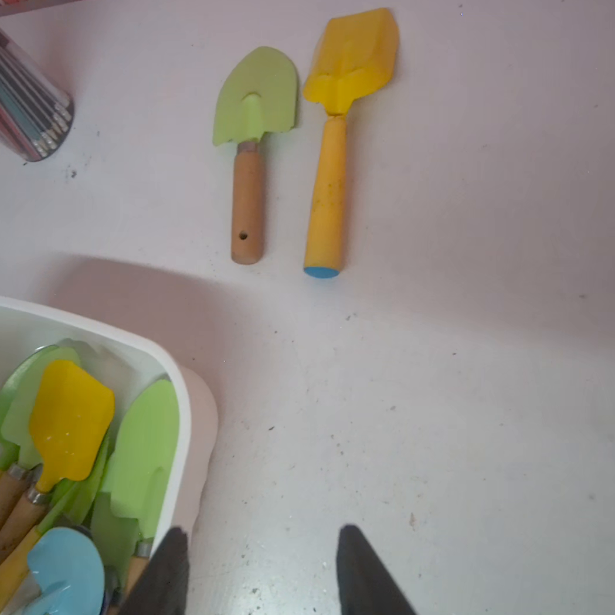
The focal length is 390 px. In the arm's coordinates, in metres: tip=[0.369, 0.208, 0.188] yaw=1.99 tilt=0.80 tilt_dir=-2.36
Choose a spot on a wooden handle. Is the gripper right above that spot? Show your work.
Wooden handle: at (250, 160)
Spot straight below the gripper: (354, 485)
Error right in the image ~ -0.061 m
Error up in the image ~ 0.219 m
Image right, in the arm's axes = (cos(yaw), sin(yaw)) = (cos(1.99), sin(1.99)) = (-0.407, 0.913)
Image up, in the arm's axes = (-sin(yaw), cos(yaw)) = (-0.913, -0.407)
Move = error right * image right + error up * image up = -0.061 * (-0.407, 0.913) + 0.219 * (-0.913, -0.407) = (-0.175, -0.145) m
Target = tip + move = (0.369, 0.208) + (-0.175, -0.145) = (0.194, 0.063) m
Distance to move = sqrt((-0.175)**2 + (-0.145)**2) = 0.227 m
Lined up (within 0.02 m)? 0.227 >= 0.02, so no
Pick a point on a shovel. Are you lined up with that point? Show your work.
Shovel: at (257, 97)
Spot straight below the gripper: (354, 485)
Error right in the image ~ -0.057 m
Error up in the image ~ 0.277 m
Image right, in the arm's axes = (cos(yaw), sin(yaw)) = (cos(1.99), sin(1.99)) = (-0.407, 0.913)
Image up, in the arm's axes = (-sin(yaw), cos(yaw)) = (-0.913, -0.407)
Move = error right * image right + error up * image up = -0.057 * (-0.407, 0.913) + 0.277 * (-0.913, -0.407) = (-0.230, -0.165) m
Target = tip + move = (0.369, 0.208) + (-0.230, -0.165) = (0.139, 0.043) m
Distance to move = sqrt((-0.230)**2 + (-0.165)**2) = 0.283 m
Lined up (within 0.02 m)? 0.283 >= 0.02, so no
